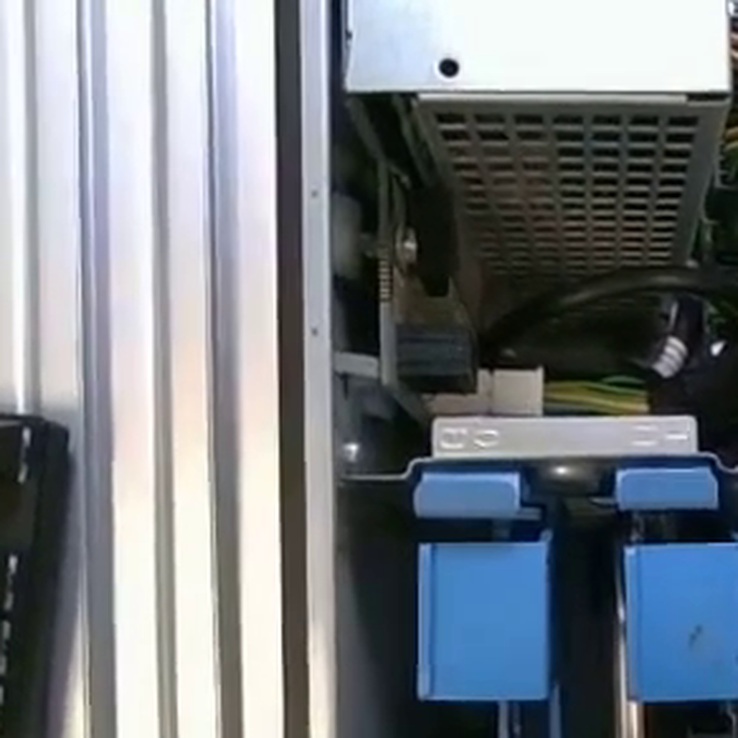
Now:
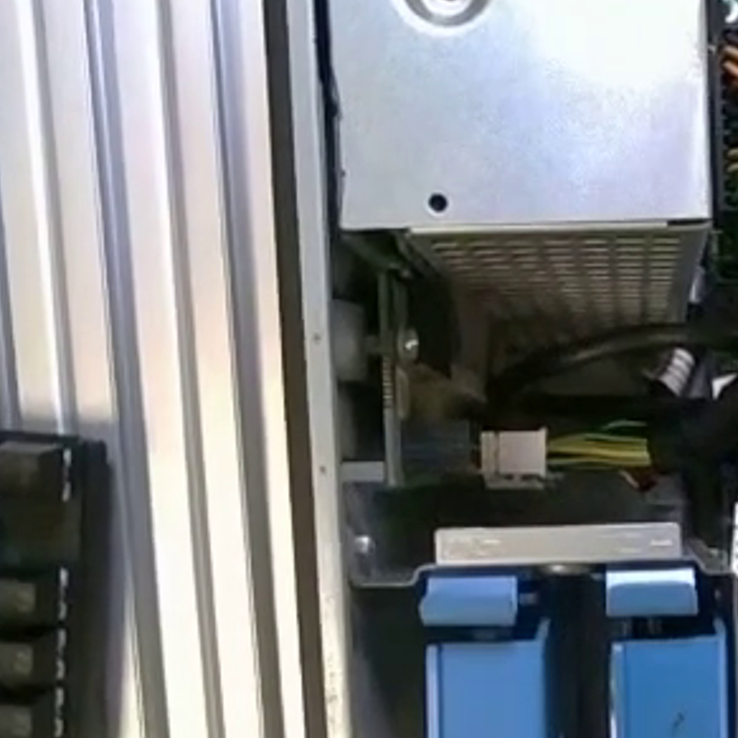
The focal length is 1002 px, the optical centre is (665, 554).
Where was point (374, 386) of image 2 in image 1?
[369, 286]
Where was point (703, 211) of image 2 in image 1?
[724, 85]
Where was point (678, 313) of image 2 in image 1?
[682, 262]
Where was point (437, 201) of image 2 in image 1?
[447, 66]
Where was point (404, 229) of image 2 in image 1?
[411, 95]
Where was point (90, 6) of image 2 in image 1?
out of view
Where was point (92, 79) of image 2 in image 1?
[78, 67]
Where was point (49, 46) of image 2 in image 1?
[36, 34]
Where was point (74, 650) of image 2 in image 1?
[19, 644]
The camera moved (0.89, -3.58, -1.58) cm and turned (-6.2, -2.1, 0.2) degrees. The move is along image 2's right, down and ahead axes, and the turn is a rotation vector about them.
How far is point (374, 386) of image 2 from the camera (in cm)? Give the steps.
Match in image 1: (369, 286)
Lens distortion: small
Corrected for the turn = (369, 286) rotated by (6.2, 2.1, -0.2) degrees = (398, 170)
Parallax in y = 170 - 386 = -216 px
Pixels from centre = 170 - 554 = -384 px
Depth = (focal length * move down - pixels from centre * move ahead) / parallax = (1002 * (-3.58) - (-384) * (-1.58)) / (-216) = (-3587.16 - 606.72) / (-216) = -4193.88 / (-216) = 19.4 cm
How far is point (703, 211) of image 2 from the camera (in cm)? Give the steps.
Match in image 1: (724, 85)
Lens distortion: small
Corrected for the turn = (724, 85) rotated by (6.2, 2.1, -0.2) degrees = (764, -57)
Parallax in y = -57 - 211 = -268 px
Pixels from centre = -57 - 554 = -611 px
Depth = (focal length * move down - pixels from centre * move ahead) / parallax = (1002 * (-3.58) - (-611) * (-1.58)) / (-268) = (-3587.16 - 965.38) / (-268) = -4552.54 / (-268) = 17.0 cm
